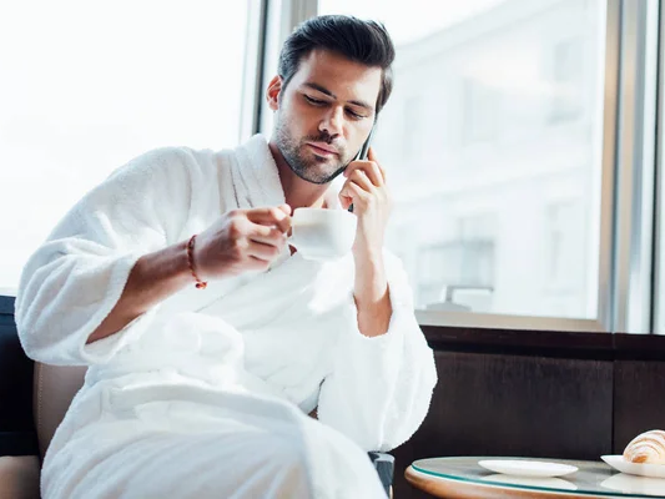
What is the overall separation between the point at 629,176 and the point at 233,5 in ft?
4.06

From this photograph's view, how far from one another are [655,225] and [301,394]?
120 cm

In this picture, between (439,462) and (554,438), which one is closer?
(439,462)

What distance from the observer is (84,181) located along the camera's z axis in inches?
93.0

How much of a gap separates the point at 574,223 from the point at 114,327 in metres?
1.53

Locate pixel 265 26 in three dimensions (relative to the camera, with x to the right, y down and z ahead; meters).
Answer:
(-0.20, -0.66, 2.81)

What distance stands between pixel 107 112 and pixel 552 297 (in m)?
1.28

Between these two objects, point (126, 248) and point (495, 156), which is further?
point (495, 156)

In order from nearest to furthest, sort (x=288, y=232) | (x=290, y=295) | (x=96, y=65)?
(x=288, y=232), (x=290, y=295), (x=96, y=65)

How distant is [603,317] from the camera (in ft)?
8.12

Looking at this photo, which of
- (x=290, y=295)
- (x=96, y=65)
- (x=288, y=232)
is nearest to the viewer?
(x=288, y=232)

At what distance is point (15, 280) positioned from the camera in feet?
7.24

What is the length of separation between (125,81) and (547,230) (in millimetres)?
1201

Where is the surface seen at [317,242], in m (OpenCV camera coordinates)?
(-0.02, -0.01, 1.40)

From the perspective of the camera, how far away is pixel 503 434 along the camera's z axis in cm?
245

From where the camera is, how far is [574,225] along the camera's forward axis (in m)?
2.59

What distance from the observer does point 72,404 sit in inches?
63.2

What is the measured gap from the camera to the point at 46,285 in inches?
57.7

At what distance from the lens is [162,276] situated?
1414 mm

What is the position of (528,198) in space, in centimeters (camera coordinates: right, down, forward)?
(54, -14, 263)

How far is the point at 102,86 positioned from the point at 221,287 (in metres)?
0.88

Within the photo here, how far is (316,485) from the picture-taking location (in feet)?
3.76

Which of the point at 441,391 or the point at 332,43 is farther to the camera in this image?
the point at 441,391
